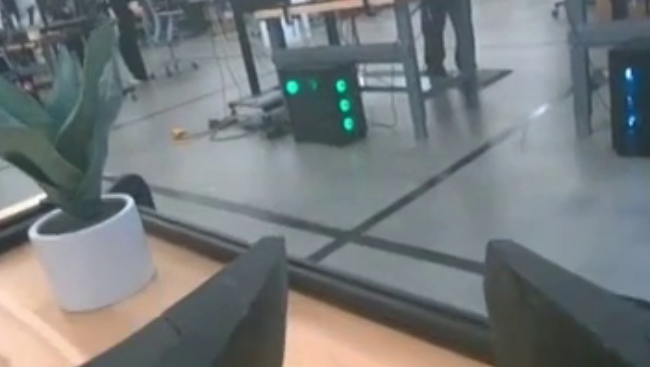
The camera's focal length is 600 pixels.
lens-to-spot at pixel (43, 28) distance: 4.26m
the spot at pixel (97, 210) / the spot at pixel (43, 28) distance: 4.28m
z offset the spot at pixel (228, 175) from the spot at pixel (406, 169): 0.51m
the spot at pixel (621, 234) observed depth: 2.03m
depth to the spot at pixel (141, 6): 4.49m
3D dist the spot at pixel (141, 6) to the spot at pixel (502, 110): 2.75m
